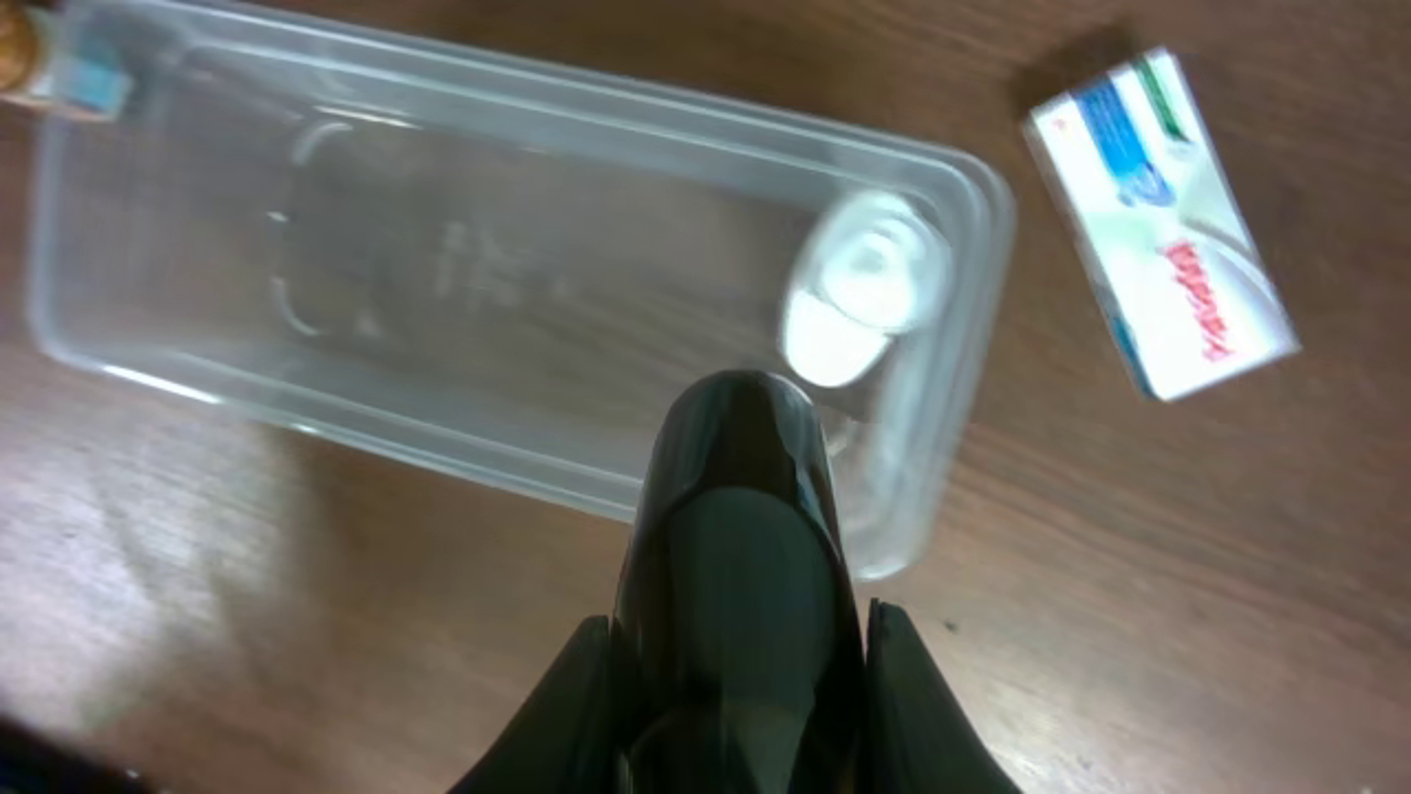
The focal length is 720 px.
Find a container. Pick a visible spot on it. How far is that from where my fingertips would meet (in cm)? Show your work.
Where the fingertips would meet: pixel (697, 657), depth ≈ 9.5 cm
Container: pixel (424, 245), depth ≈ 33.8 cm
Ahead = object depth − fingertip depth = 33.8 − 9.5 = 24.3 cm
Right of the fingertips ≈ -13.0 cm
Down from the fingertips ≈ -10.5 cm
Total distance = √(ahead² + right² + down²) = √(24.3² + (-13.0)² + (-10.5)²) = 29.5 cm
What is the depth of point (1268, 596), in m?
0.300
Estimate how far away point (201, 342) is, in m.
0.360
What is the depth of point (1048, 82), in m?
0.293
